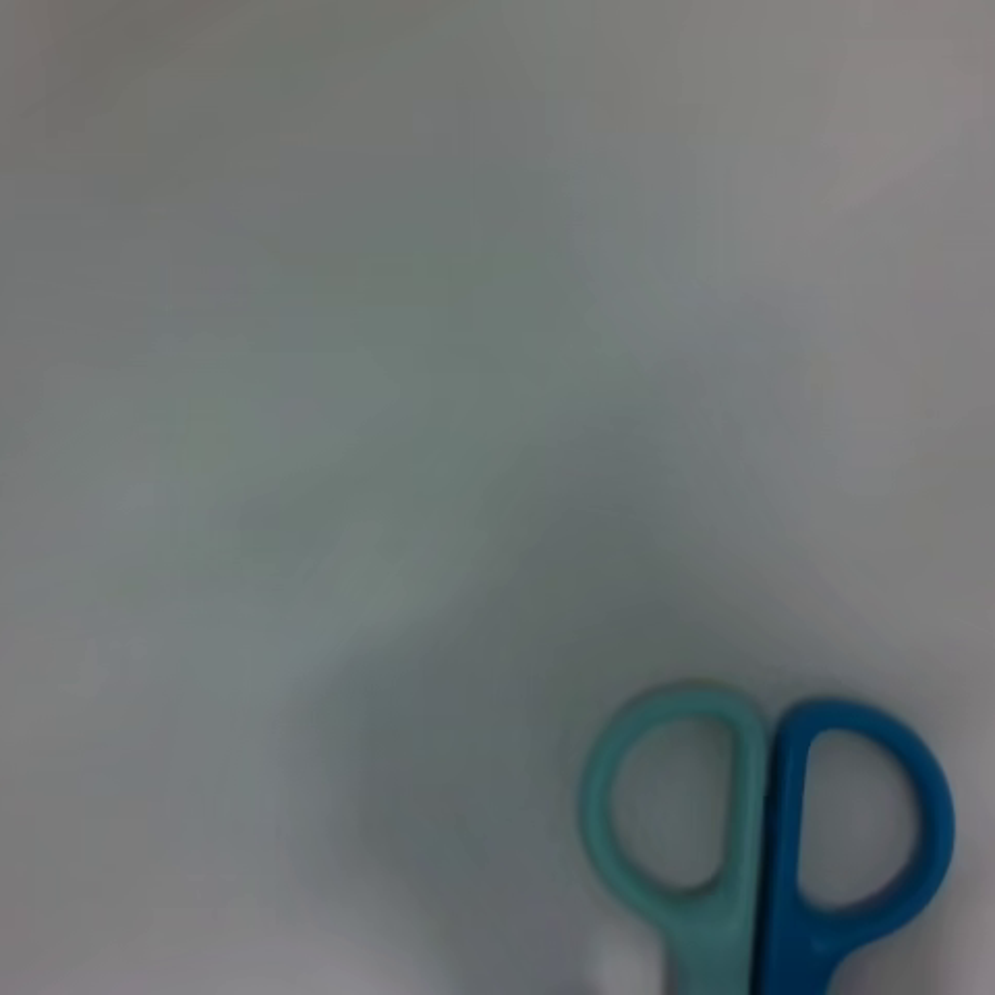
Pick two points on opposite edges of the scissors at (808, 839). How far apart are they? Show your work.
True size ~ 5.2 cm
Opposite edges: (583, 839), (952, 839)
Apparent size = 952 - 583 = 369 px
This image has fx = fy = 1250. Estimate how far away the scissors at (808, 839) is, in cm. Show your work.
Distance = focal length * true size / apparent size = 1250 * 5.2 / 369 = 17.6 cm
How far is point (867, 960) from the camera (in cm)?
18.1
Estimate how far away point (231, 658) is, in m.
0.191
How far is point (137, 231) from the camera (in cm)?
19.5
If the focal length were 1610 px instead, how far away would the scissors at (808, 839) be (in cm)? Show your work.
Distance = focal length * true size / apparent size = 1610 * 5.2 / 369 = 22.7 cm
